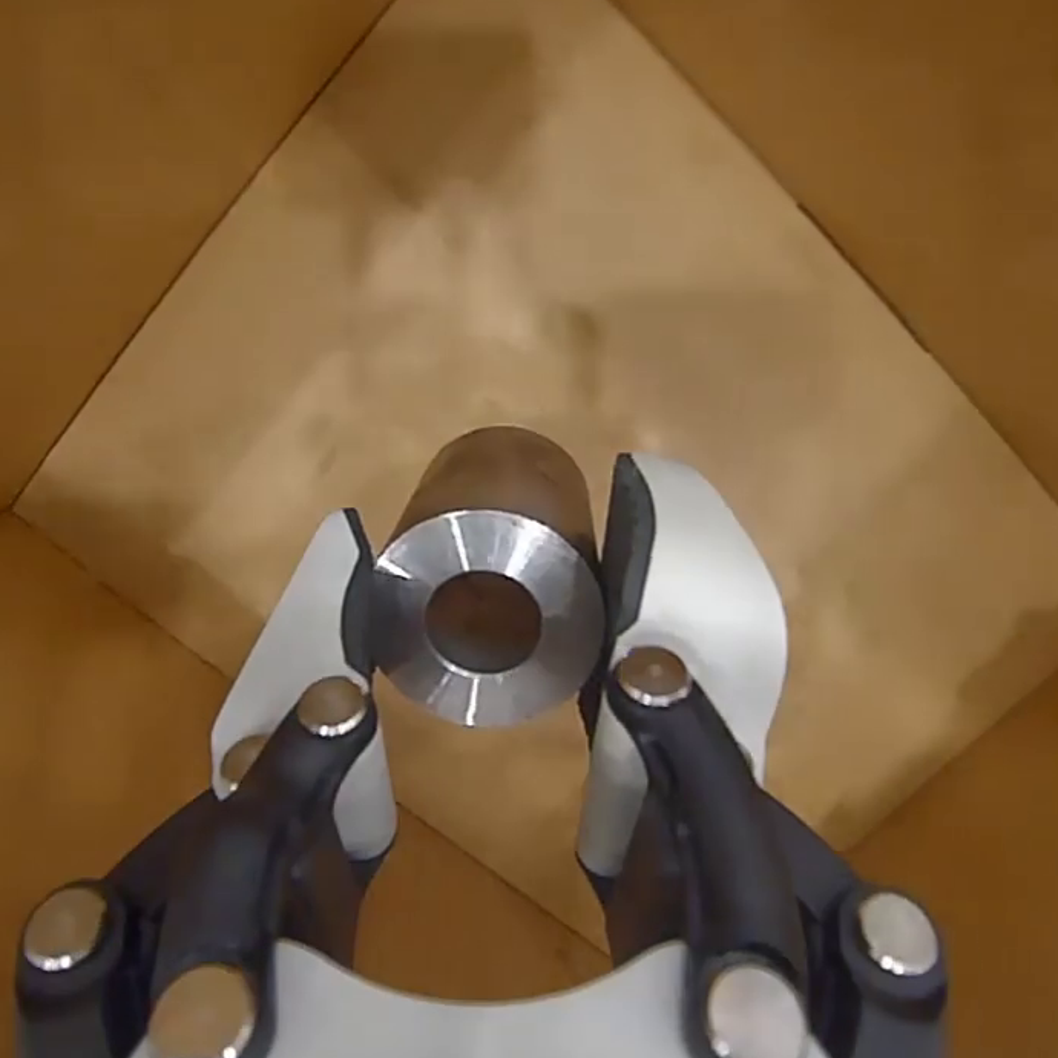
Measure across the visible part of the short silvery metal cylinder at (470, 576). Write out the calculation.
Real size ≈ 3.3 cm
Edge pixels: (376, 576), (595, 576)
Size in pixels = 595 − 376 = 219 px
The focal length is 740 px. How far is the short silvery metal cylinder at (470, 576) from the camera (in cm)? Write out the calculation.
Depth = focal length × real size ÷ size in pixels = 740 × 3.3 ÷ 219 = 11.2 cm
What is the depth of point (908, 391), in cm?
21.9
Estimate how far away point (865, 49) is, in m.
0.129
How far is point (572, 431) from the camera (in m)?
0.219
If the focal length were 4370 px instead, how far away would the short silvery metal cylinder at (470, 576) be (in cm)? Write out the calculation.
Depth = focal length × real size ÷ size in pixels = 4370 × 3.3 ÷ 219 = 65.8 cm
